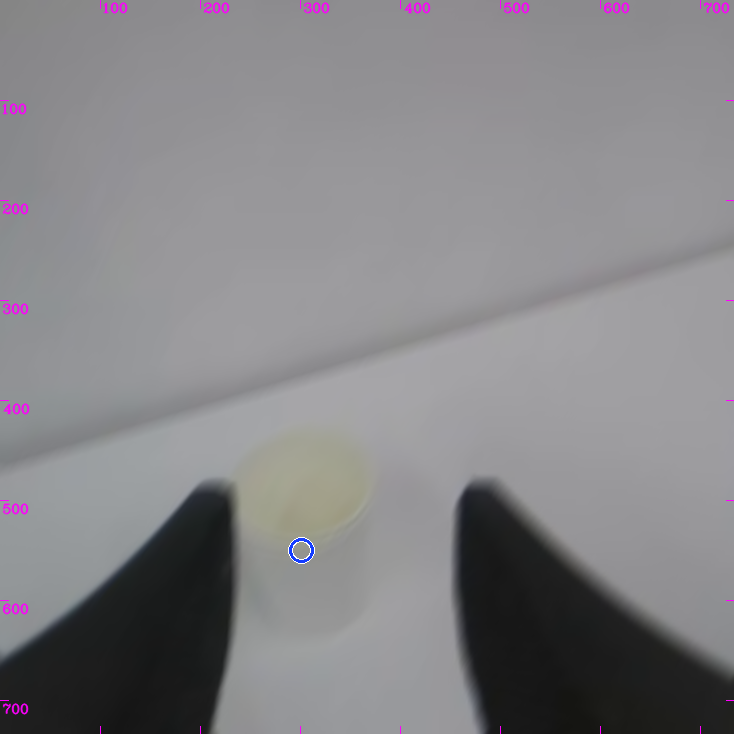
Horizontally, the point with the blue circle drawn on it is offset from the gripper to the left.
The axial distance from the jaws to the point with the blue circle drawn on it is 6.7 inches.
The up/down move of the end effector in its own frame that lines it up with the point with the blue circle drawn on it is 5.0 inches down.
